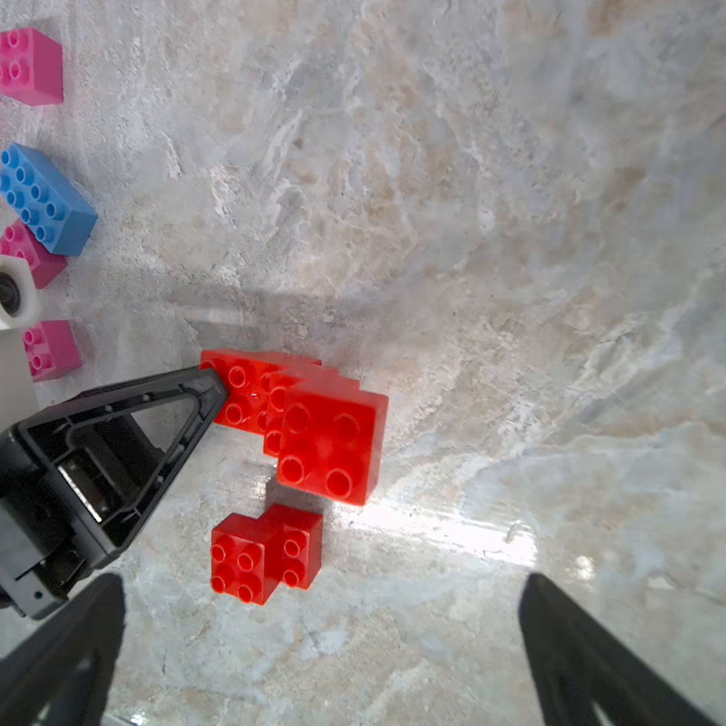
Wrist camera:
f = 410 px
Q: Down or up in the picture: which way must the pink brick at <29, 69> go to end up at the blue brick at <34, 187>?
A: down
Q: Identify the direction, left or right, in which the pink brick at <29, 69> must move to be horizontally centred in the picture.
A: right
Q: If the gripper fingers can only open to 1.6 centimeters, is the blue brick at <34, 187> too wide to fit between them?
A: yes
